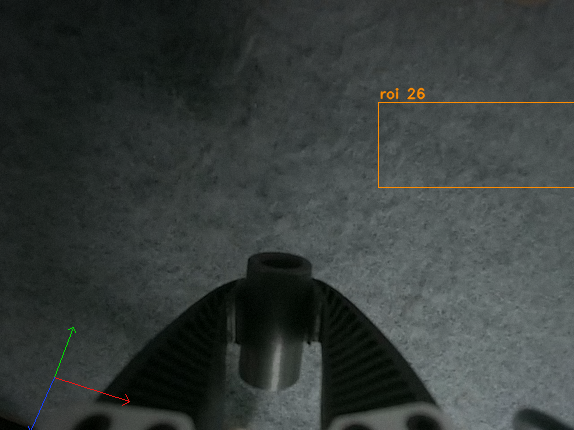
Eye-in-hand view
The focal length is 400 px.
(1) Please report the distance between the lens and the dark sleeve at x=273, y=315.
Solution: 11.4 cm.
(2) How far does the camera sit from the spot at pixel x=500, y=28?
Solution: 20.5 cm.
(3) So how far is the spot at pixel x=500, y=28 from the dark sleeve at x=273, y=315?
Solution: 18.8 cm.
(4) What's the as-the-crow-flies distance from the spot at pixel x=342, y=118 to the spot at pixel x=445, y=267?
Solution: 10.1 cm.
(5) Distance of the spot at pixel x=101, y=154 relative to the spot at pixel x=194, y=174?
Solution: 4.8 cm.
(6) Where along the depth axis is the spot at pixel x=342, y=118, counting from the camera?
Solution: 21.1 cm.
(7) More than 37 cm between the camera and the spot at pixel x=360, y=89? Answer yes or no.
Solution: No.
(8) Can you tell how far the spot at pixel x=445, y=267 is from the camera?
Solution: 22.7 cm.
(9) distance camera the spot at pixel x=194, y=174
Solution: 21.3 cm.
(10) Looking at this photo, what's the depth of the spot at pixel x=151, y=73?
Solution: 20.4 cm.
